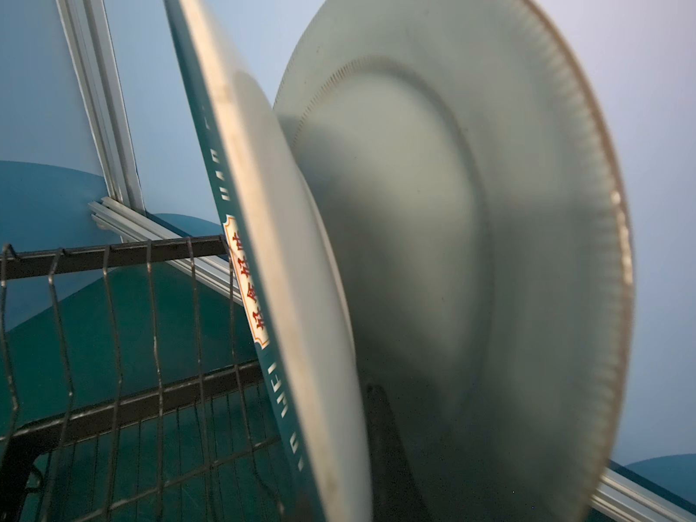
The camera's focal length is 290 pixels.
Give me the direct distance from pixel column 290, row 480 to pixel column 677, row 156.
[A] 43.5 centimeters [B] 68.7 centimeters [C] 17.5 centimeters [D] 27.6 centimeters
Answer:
[A] 43.5 centimeters
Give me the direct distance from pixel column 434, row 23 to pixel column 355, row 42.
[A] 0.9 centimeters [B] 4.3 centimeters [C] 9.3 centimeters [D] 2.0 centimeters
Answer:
[B] 4.3 centimeters
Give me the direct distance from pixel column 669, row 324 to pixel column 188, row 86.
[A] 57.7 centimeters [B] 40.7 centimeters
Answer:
[B] 40.7 centimeters
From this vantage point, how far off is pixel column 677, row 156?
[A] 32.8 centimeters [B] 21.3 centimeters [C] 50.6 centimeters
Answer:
[B] 21.3 centimeters
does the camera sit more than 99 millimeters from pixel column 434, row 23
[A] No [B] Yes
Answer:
[A] No
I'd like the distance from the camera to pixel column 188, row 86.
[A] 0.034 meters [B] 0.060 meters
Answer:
[B] 0.060 meters
